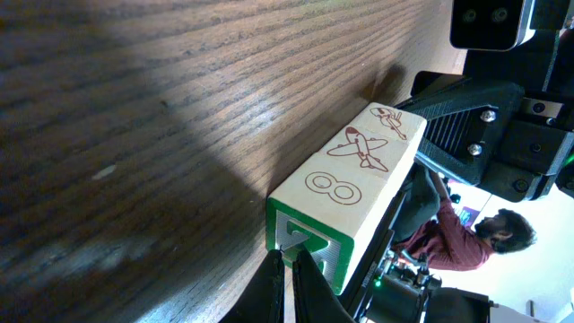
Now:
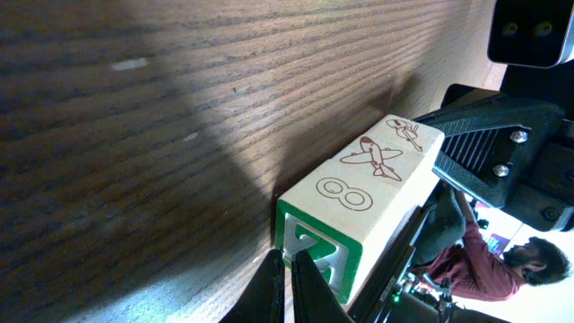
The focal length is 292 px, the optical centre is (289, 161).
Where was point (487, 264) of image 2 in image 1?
[459, 237]
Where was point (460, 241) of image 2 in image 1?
[435, 217]
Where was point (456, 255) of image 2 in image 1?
[431, 230]
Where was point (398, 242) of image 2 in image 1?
[380, 228]
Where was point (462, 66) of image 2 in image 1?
[434, 48]
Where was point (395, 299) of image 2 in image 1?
[377, 284]
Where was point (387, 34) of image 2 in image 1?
[358, 18]
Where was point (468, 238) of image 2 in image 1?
[442, 213]
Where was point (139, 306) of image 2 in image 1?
out of view
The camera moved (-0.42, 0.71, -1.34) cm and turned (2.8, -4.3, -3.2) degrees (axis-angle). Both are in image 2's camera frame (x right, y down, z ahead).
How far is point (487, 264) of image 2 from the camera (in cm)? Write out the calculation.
In image 1: (459, 237)
Lens distortion: small
Corrected for the turn = (459, 237) rotated by (-2.8, 4.3, 3.2) degrees = (487, 267)
Disparity in y = 267 - 264 = 3 px, too small to triangulate
Depth: about 159.2 cm
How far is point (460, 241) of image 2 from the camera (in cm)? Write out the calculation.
In image 1: (435, 217)
Lens distortion: small
Corrected for the turn = (435, 217) rotated by (-2.8, 4.3, 3.2) degrees = (461, 244)
Disparity in y = 244 - 241 = 3 px, too small to triangulate
Depth: about 170.0 cm
